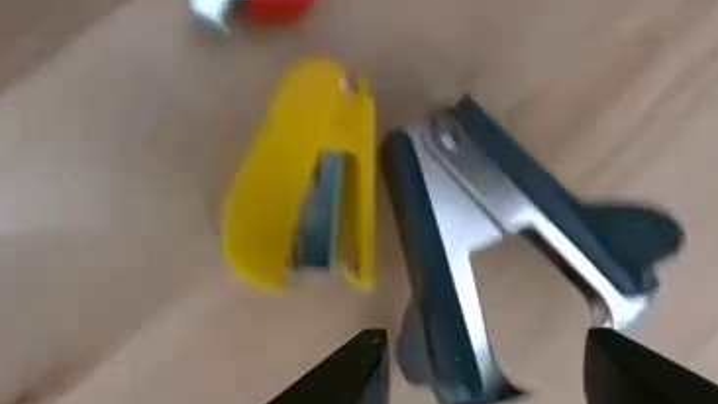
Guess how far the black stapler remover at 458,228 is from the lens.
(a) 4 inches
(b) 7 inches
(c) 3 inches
(a)
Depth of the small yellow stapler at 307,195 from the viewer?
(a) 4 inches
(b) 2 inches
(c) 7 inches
(a)
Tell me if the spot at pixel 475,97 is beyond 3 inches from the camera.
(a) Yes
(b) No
(a)
